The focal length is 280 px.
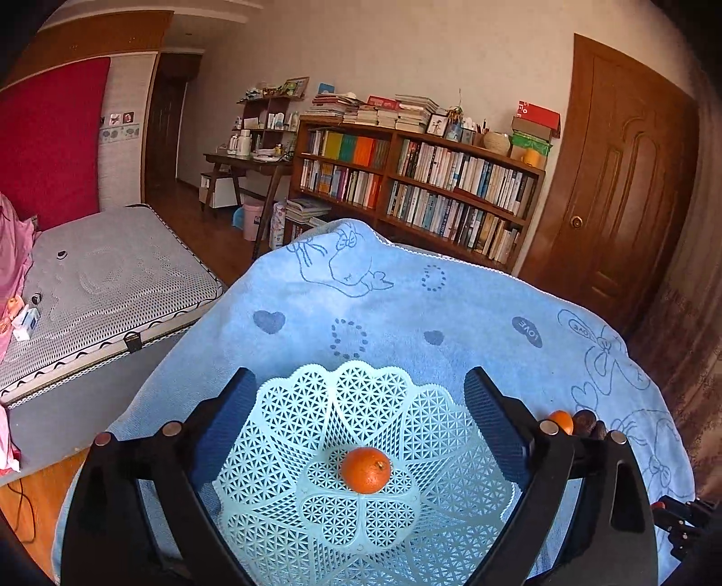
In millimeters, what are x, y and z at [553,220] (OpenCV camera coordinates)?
(1049, -401, 1183)

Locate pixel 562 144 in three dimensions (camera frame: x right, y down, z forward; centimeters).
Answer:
(107.4, -79.7, 100.2)

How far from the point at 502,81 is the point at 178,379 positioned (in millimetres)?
1769

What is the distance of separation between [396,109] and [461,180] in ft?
1.77

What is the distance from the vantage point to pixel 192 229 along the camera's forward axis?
2352mm

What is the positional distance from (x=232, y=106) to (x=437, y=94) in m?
2.68

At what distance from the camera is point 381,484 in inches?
6.77

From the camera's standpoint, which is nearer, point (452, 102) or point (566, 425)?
point (566, 425)

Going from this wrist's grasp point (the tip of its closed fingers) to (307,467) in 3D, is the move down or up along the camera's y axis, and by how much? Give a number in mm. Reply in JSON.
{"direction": "down", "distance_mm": 108}

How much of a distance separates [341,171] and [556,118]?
1.38 meters

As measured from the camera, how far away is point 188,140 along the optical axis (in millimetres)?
3621

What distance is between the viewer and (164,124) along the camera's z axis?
3495 millimetres

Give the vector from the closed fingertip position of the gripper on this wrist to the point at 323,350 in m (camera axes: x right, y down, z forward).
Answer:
(-0.038, 0.027, 0.174)

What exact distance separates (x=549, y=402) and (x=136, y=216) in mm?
2305

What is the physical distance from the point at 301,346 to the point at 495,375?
0.838 ft

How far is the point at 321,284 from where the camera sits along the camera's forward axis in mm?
374

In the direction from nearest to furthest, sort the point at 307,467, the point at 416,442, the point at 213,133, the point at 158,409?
1. the point at 158,409
2. the point at 307,467
3. the point at 416,442
4. the point at 213,133

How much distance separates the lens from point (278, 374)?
23.8 centimetres

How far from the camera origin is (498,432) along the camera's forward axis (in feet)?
0.26

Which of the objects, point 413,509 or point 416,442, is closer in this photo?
point 413,509

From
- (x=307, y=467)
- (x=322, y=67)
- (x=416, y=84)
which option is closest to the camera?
(x=307, y=467)

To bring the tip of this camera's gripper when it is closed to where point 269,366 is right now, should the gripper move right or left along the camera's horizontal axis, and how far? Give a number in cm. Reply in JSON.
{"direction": "left", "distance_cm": 8.0}

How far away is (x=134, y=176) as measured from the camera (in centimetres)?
222.6

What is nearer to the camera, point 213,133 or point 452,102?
point 452,102

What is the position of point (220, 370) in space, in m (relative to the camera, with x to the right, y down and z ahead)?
(-0.117, 0.064, 0.211)

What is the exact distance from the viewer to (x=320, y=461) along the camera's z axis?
0.20 meters

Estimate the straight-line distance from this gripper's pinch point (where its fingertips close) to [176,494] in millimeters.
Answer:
99
